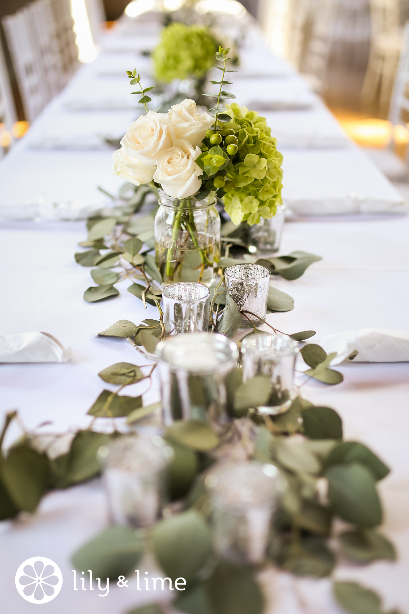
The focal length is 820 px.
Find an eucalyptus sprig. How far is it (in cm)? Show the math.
Location: (137, 80)
Endpoints: (131, 70), (147, 113)
Span in the image = sqrt((147 - 131)^2 + (113 - 70)^2) = 46 px
Real span ≈ 5.4 cm
Depth = focal length * real span / span in the image = 820 * 5.4 / 46 = 96.3 cm
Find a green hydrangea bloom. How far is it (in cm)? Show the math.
Location: (253, 169)
Endpoints: (250, 111), (255, 223)
Span in the image = sqrt((255 - 250)^2 + (223 - 111)^2) = 112 px
Real span ≈ 13.4 cm
Depth = focal length * real span / span in the image = 820 * 13.4 / 112 = 98.1 cm
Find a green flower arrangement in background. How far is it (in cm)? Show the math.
Location: (183, 52)
Endpoints: (154, 70), (212, 36)
Span in the image = sqrt((212 - 154)^2 + (70 - 36)^2) = 67 px
Real span ≈ 15.4 cm
Depth = focal length * real span / span in the image = 820 * 15.4 / 67 = 188.5 cm
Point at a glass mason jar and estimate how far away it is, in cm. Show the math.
Location: (187, 238)
Endpoints: (184, 198), (190, 280)
Span in the image = sqrt((190 - 184)^2 + (280 - 198)^2) = 82 px
Real span ≈ 10.5 cm
Depth = focal length * real span / span in the image = 820 * 10.5 / 82 = 105.0 cm
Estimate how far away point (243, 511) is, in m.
0.655
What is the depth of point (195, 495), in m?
0.716
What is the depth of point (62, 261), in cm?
119.4
